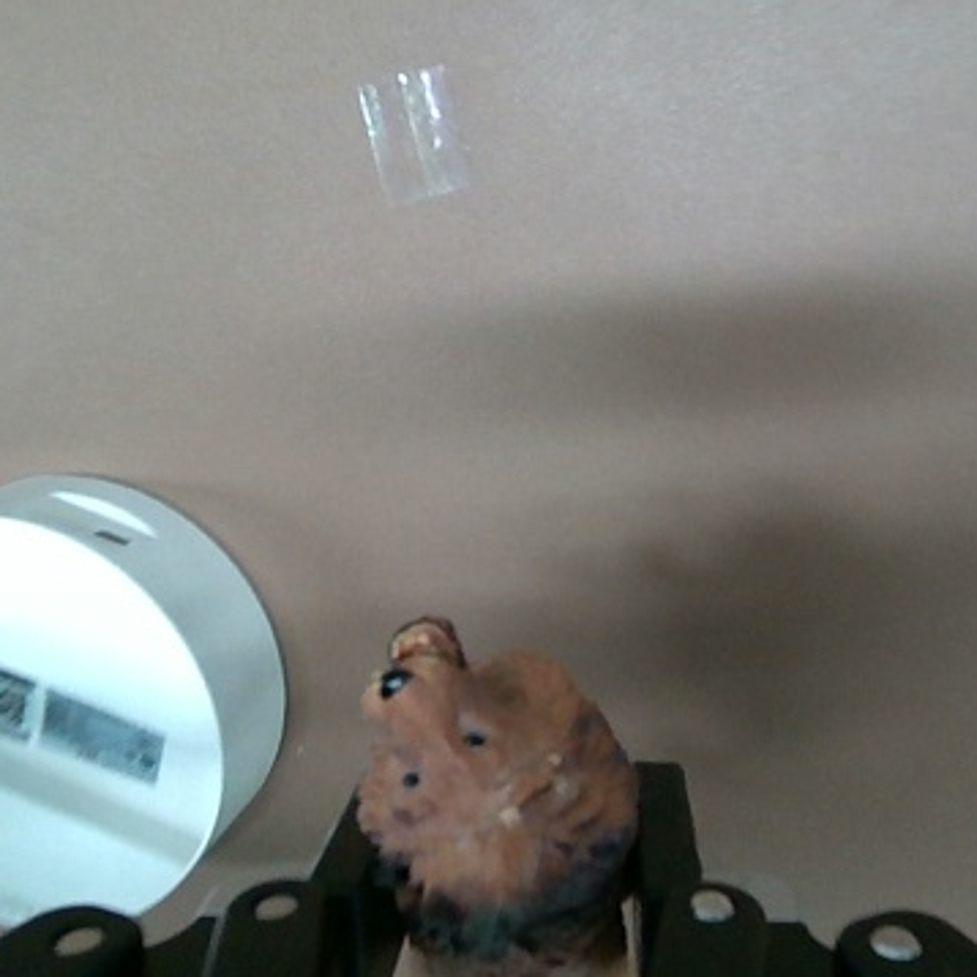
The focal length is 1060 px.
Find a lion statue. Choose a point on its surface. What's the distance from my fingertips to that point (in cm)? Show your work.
Where the fingertips would meet: pixel (520, 823), depth ≈ 16.4 cm
Lion statue: pixel (492, 790), depth ≈ 12.8 cm
Ahead = object depth - fingertip depth = 12.8 - 16.4 = -3.6 cm
Right of the fingertips ≈ -0.1 cm
Down from the fingertips ≈ -1.8 cm
Straight-line distance = √(ahead² + right² + down²) = √((-3.6)² + (-0.1)² + (-1.8)²) = 4.0 cm
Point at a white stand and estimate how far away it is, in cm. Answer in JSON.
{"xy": [47, 700], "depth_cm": 26.8}
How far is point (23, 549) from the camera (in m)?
0.26
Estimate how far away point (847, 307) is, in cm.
24.8
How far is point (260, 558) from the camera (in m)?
0.29
